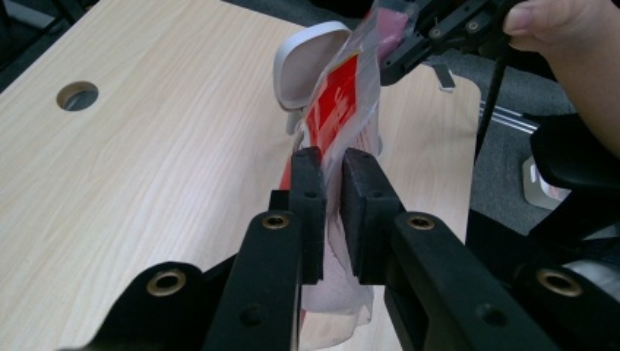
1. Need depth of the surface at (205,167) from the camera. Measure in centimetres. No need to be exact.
Looks like 38 centimetres.
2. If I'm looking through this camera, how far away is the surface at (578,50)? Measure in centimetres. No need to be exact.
Around 26 centimetres.
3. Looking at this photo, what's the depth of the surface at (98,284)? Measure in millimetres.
307 millimetres, roughly.
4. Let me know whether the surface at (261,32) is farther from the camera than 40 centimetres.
Yes.
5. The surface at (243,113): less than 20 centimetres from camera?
No.
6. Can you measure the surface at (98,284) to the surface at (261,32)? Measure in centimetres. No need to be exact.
Around 40 centimetres, point to point.
